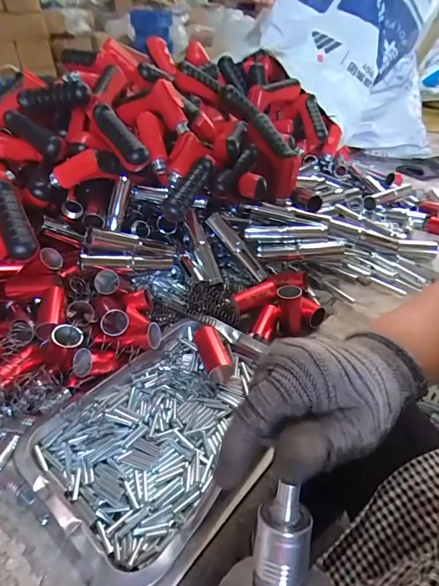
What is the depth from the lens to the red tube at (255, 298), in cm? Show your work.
Edges: (234, 306), (276, 287)
Physical span parallel to the image plane ~ 6.2 cm
Span in the image = sqrt((276 - 234)**2 + (306 - 287)**2) = 46 px
Focal length ~ 380 px
Depth = focal length * physical span / span in the image = 380 * 6.2 / 46 = 51.2 cm
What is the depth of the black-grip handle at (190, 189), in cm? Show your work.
Edges: (210, 157), (167, 218)
Physical span parallel to the image plane ~ 10.6 cm
Span in the image = sqrt((210 - 167)**2 + (218 - 157)**2) = 75 px
Depth = focal length * physical span / span in the image = 380 * 10.6 / 75 = 53.7 cm
